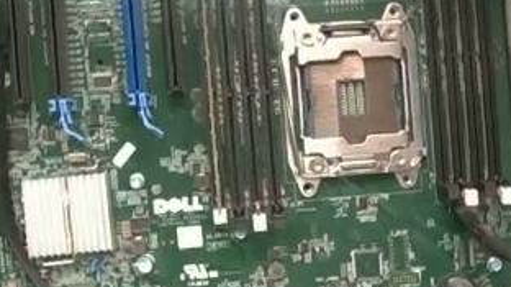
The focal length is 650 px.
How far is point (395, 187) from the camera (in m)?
0.362
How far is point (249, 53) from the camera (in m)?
0.353
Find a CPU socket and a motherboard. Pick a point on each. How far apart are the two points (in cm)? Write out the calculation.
CPU socket: pixel (348, 71), depth ≈ 35.6 cm
Motherboard: pixel (257, 79), depth ≈ 35.4 cm
Difference in the image plane ≈ 5.0 cm
Depth difference = 35.6 − 35.4 = 0.2 cm
Total distance = √(difference in the image plane² + depth difference²) = √(5.0² + 0.2²) = 5.0 cm
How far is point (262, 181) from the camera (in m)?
0.353
